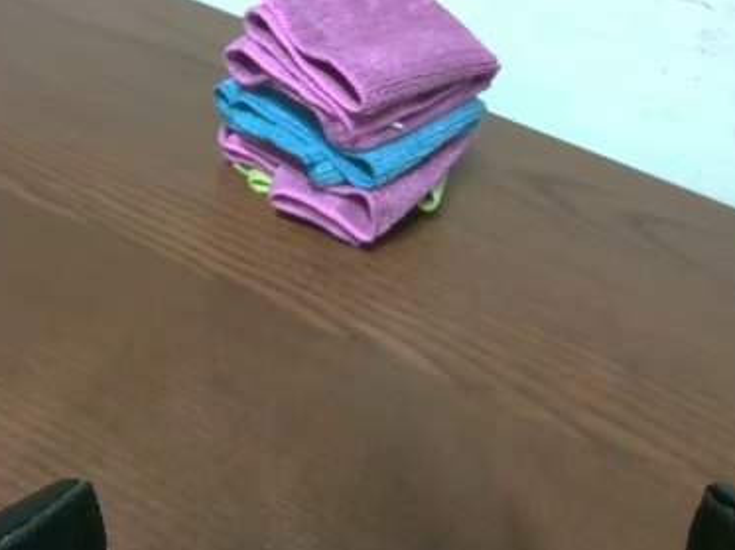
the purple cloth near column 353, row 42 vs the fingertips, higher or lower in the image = higher
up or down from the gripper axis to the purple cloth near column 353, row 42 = up
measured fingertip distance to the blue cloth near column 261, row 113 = 30.9 cm
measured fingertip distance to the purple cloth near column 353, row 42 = 30.8 cm
